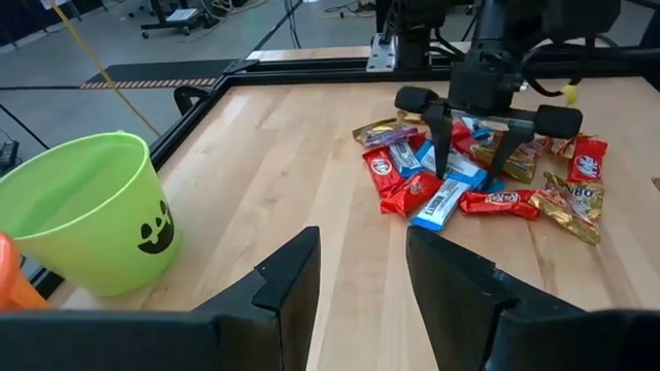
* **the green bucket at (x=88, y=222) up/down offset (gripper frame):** 6.1 cm down.
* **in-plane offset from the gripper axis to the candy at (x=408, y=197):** 7.3 cm to the right, 8.0 cm down.
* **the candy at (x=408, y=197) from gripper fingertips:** 27.1 cm.
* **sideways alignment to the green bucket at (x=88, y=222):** 20.7 cm to the left.
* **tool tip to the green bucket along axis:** 14.4 cm.
